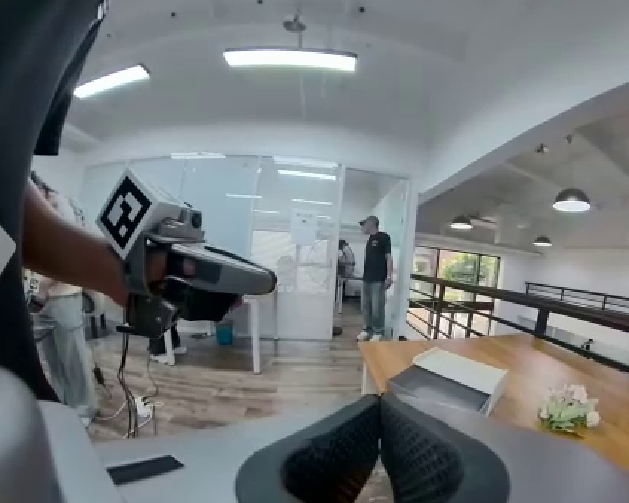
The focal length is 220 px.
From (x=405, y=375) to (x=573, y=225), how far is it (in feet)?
23.320

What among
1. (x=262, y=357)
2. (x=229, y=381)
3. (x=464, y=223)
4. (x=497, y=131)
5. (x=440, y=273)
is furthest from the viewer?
(x=440, y=273)

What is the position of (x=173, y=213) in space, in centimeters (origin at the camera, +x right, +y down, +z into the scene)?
(-15.2, -4.2, 24.0)

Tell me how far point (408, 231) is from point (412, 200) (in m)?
0.467

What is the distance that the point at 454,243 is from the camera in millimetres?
5371

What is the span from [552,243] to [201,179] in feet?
26.863

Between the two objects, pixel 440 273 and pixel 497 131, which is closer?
pixel 497 131

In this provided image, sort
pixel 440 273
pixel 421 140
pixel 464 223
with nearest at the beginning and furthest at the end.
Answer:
pixel 421 140 → pixel 464 223 → pixel 440 273

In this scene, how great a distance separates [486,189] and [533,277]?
11.046ft

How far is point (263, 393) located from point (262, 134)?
10.409 ft

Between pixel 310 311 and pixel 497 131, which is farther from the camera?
pixel 310 311

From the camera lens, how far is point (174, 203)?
0.800ft

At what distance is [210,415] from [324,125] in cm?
351.8

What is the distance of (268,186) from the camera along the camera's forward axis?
3.191 metres

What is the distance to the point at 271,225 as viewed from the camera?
3171 mm

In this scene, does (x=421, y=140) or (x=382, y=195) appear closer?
(x=421, y=140)

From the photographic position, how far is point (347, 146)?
3.084m

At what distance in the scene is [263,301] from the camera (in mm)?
3095

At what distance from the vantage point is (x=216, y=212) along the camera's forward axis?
3.186 meters

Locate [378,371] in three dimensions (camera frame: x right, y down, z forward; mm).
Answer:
(203, 408, 676)

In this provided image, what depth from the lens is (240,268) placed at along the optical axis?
224 millimetres

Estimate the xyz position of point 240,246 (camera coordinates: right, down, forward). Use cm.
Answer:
(-101.2, -8.0, 316.1)

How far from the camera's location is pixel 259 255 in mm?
3159
